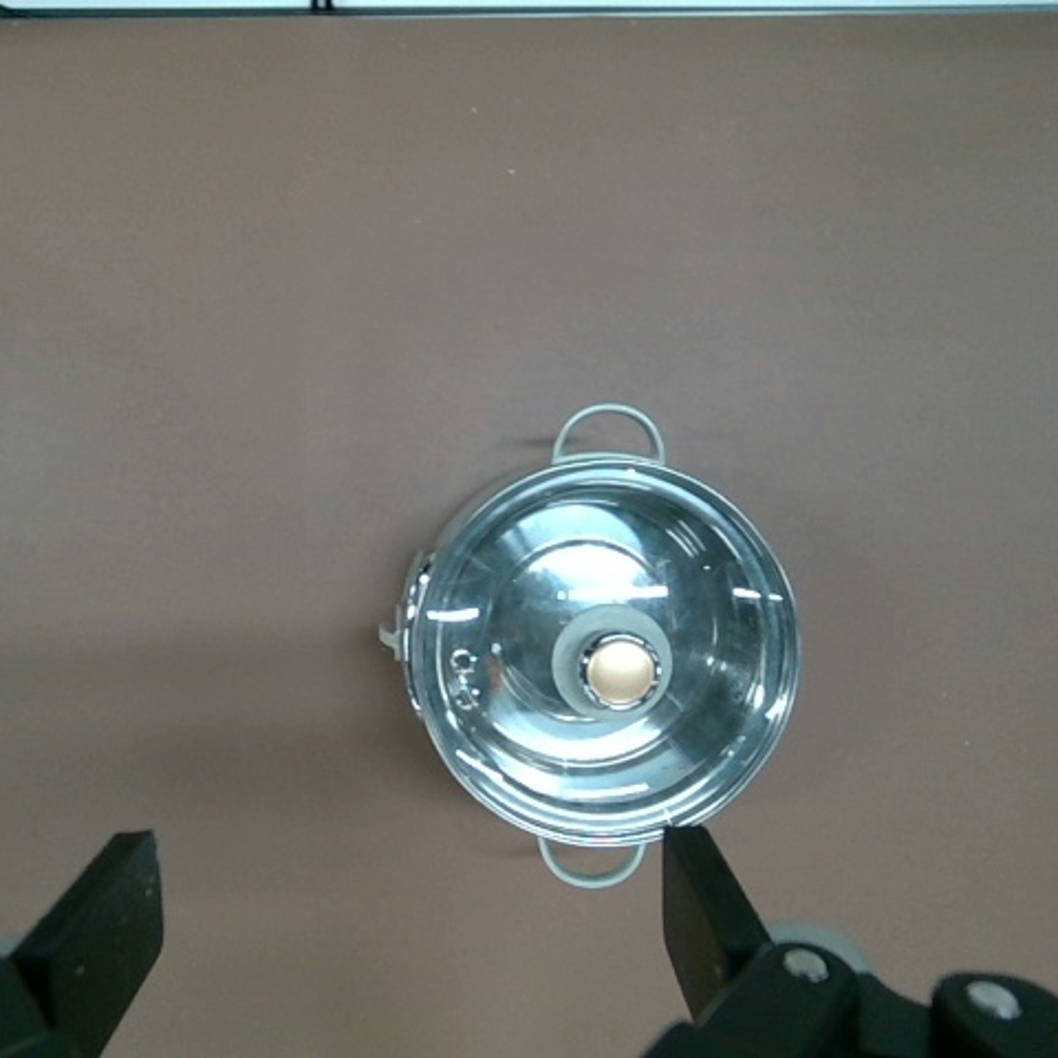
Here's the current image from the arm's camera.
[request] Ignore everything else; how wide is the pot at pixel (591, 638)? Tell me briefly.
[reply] In reality, the pot at pixel (591, 638) is 24.1 centimeters wide.
